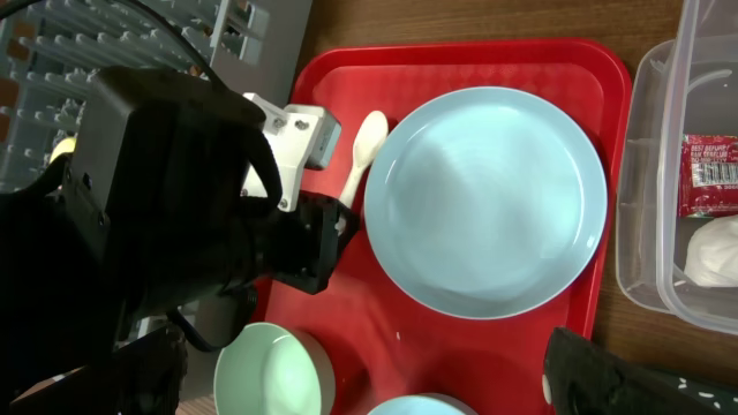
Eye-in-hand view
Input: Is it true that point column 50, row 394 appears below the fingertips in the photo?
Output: Yes.
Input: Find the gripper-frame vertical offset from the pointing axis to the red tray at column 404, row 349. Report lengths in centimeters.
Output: To bring the jaws onto the red tray vertically in the wrist view, the gripper should travel 17.4cm down.
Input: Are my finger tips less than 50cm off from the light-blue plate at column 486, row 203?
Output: Yes
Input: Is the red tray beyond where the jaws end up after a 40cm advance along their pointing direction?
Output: No
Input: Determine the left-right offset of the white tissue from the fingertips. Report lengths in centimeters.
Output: Measured left/right from the fingertips, the white tissue sits 20.2cm right.
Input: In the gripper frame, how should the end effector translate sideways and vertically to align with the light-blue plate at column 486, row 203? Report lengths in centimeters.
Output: Aligning the claw with the light-blue plate at column 486, row 203 in the gripper's frame takes 9.7cm right and 5.4cm down.
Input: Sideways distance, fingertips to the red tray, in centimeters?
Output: In the left-right direction, the red tray is displaced from the claw by 3.2cm right.
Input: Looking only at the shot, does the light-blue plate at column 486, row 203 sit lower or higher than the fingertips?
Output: In the shot, the light-blue plate at column 486, row 203 appears higher than the fingertips.
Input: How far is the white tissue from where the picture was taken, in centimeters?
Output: The camera sees the white tissue at a depth of 21.7cm.
